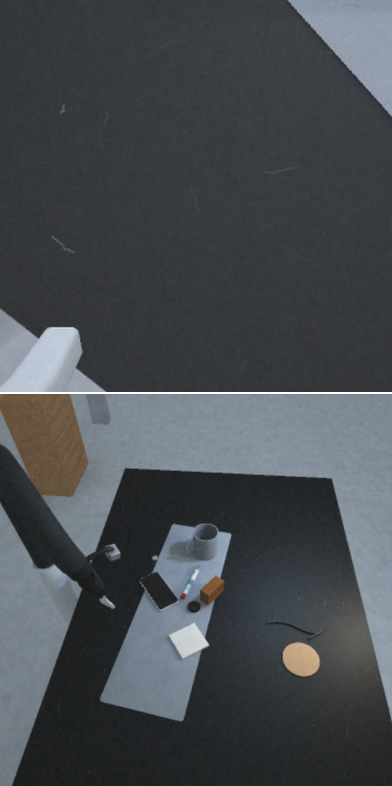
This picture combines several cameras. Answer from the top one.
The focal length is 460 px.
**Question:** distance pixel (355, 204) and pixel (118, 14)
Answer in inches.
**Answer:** 5.4 inches

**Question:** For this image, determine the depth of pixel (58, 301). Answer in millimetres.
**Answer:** 235 millimetres

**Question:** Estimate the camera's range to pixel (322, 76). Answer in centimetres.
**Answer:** 20.1 centimetres

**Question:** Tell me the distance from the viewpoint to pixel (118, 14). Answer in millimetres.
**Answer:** 215 millimetres

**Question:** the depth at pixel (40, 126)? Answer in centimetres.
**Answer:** 22.7 centimetres

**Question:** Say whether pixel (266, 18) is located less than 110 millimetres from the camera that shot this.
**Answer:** Nope

